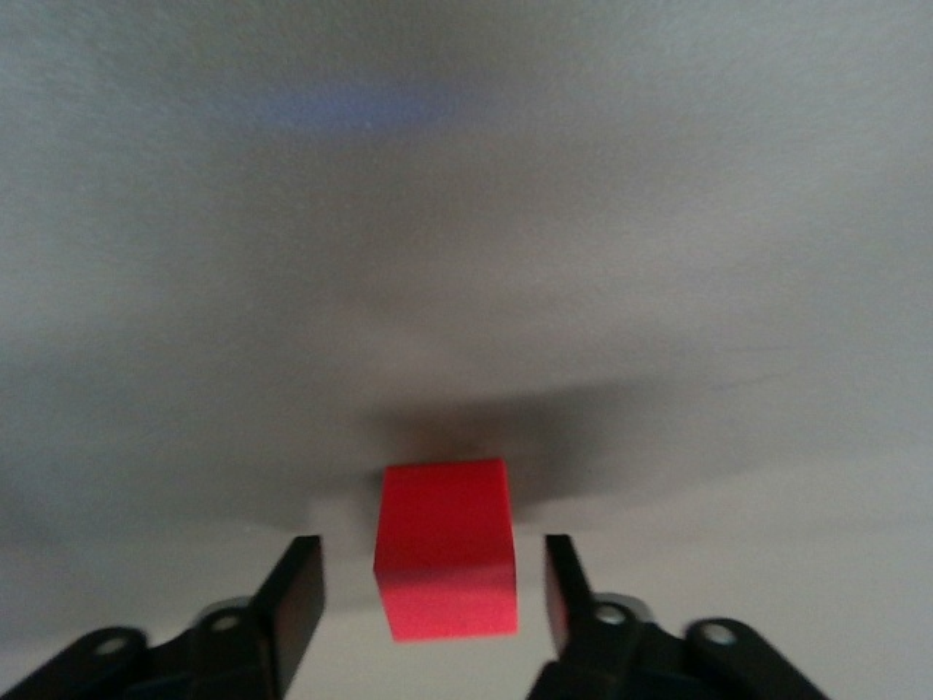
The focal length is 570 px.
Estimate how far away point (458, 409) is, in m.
0.154
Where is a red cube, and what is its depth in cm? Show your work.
Position in the image: (445, 547)
Edges: (437, 463), (450, 640)
Size in pixels = √((450 - 437)² + (640 - 463)²) = 177 px
True size ≈ 4.8 cm
Depth = focal length × true size / size in pixels = 570 × 4.8 / 177 = 15.5 cm
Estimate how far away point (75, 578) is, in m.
0.193
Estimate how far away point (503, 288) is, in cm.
13.2
